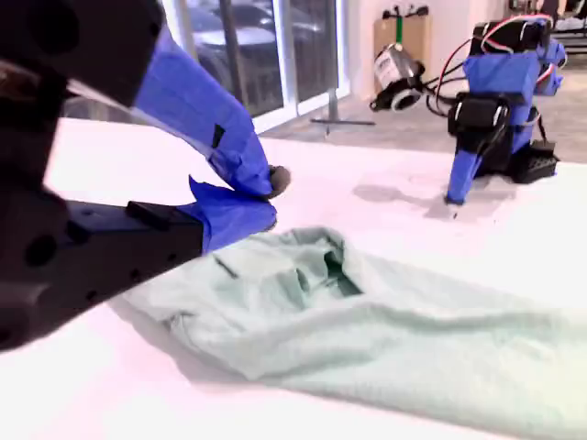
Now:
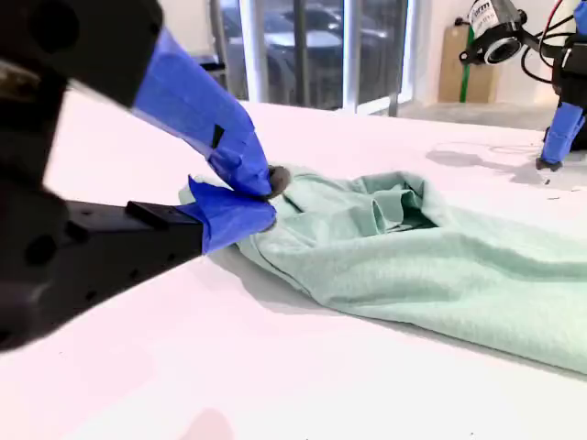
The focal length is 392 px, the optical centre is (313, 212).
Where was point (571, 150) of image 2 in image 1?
[477, 178]
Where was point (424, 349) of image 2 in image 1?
[343, 418]
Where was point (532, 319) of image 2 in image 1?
[429, 378]
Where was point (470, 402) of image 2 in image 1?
out of view
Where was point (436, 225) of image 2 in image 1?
[353, 285]
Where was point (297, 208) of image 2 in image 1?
[230, 272]
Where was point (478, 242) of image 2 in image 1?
[385, 307]
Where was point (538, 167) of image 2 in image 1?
[446, 203]
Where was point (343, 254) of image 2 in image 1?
[269, 335]
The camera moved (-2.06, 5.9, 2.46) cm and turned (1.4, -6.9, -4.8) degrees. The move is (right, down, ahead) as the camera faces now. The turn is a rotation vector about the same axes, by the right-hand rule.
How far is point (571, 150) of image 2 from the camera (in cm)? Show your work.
Match in image 1: (477, 178)
Lens distortion: too large to triangulate
Estimated depth ≈ 49.2 cm
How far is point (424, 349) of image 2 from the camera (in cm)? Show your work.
Match in image 1: (343, 418)
Lens distortion: too large to triangulate
Estimated depth ≈ 18.7 cm
